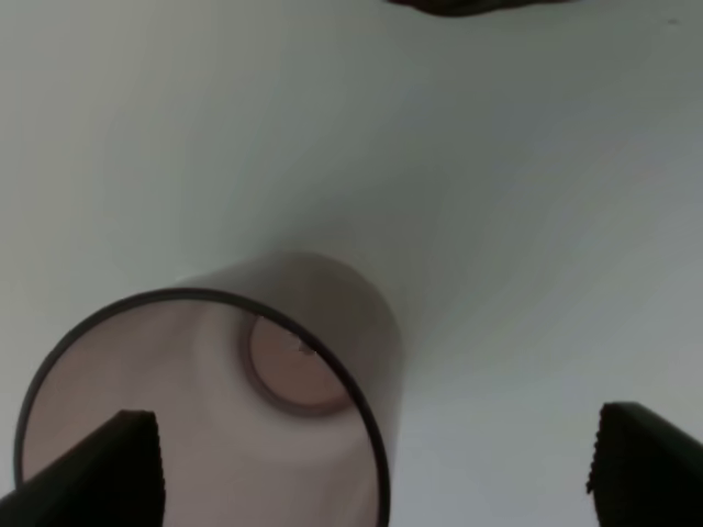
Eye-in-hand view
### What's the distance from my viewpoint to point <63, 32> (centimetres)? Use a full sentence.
From the viewpoint of this photo, point <63, 32> is 21.2 centimetres away.

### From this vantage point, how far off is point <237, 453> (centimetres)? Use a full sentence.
The camera is separated from point <237, 453> by 20.2 centimetres.

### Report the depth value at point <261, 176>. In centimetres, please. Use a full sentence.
The estimated depth of point <261, 176> from the camera is 21.2 centimetres.

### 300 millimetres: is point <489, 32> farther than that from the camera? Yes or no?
No

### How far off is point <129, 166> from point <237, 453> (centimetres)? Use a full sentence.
The segment joining point <237, 453> and point <129, 166> has a length of 9.8 centimetres.

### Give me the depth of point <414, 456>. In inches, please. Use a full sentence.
Along the camera's viewing axis, point <414, 456> is 8.7 inches out.

